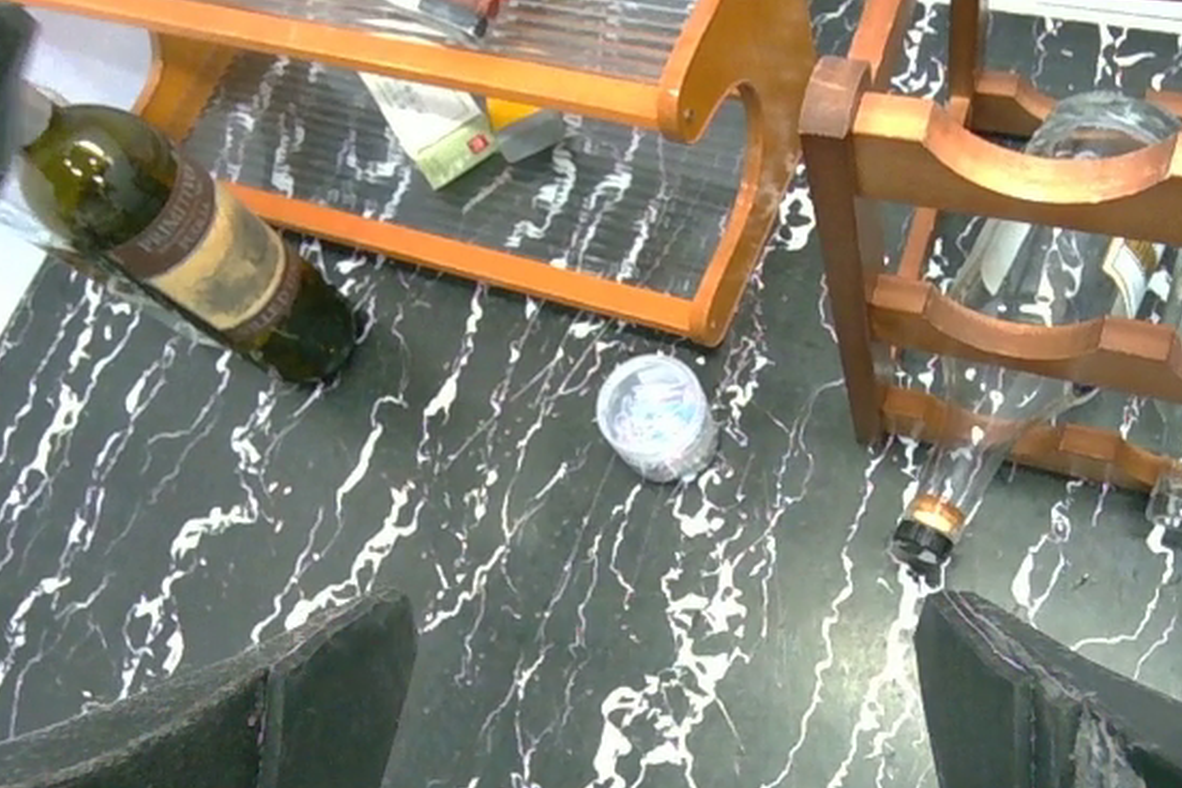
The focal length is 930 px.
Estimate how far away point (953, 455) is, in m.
0.46
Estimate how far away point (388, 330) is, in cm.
62.1
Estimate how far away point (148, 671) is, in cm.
58.2
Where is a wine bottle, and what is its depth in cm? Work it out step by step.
Pixel: (135, 210)
Edge pixels: (144, 287), (215, 180)
Span in the image = sqrt((215 - 144)^2 + (287 - 180)^2) = 128 px
Real span ≈ 6.7 cm
Distance = focal length * real span / span in the image = 930 * 6.7 / 128 = 48.7 cm
